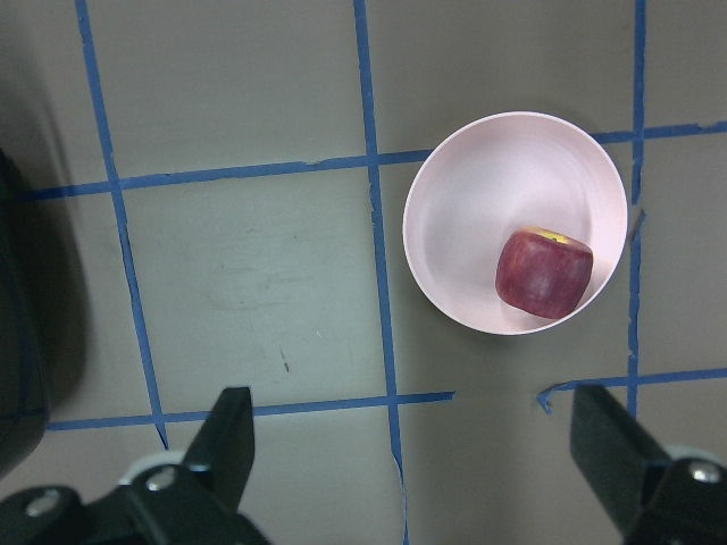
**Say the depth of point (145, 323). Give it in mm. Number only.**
514

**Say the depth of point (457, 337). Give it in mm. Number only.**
516

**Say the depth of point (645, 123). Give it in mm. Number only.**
471

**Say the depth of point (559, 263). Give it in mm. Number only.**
420

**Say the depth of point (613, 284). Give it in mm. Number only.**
504

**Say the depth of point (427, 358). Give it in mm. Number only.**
521

